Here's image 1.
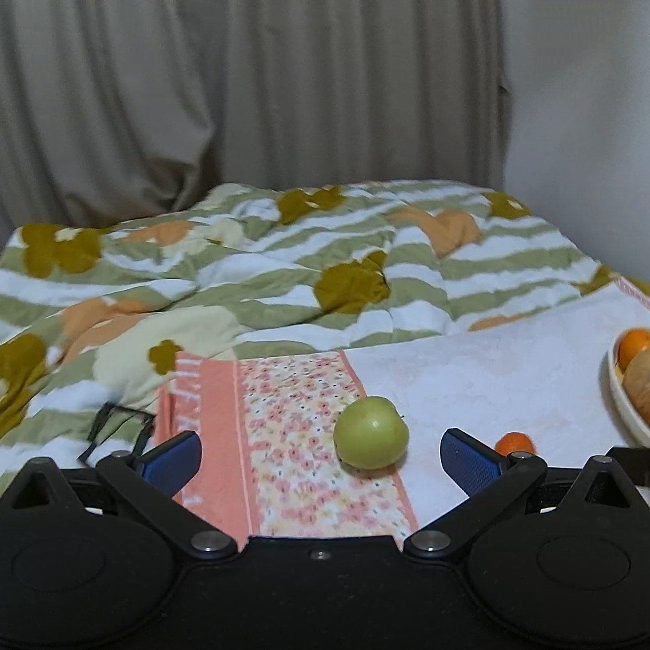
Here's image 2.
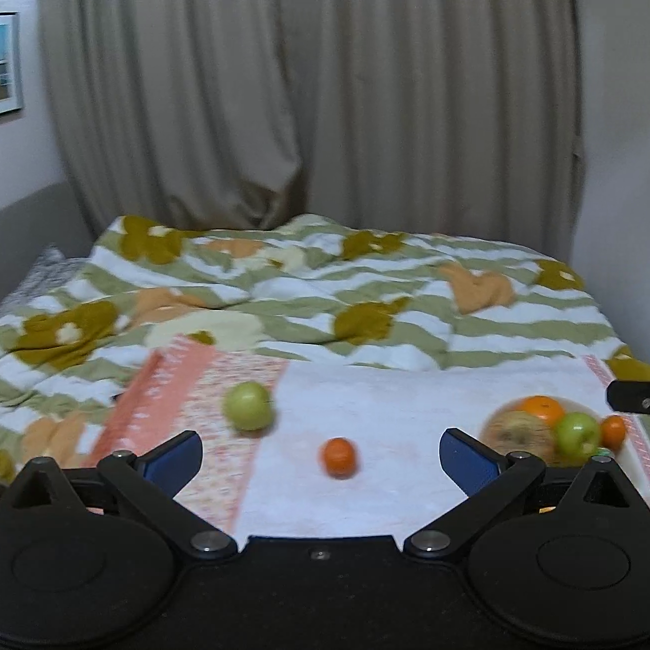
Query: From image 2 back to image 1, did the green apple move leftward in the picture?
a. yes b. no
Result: b.
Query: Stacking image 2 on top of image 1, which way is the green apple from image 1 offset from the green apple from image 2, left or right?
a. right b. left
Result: a.
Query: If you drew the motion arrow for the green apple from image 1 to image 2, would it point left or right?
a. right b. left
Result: b.
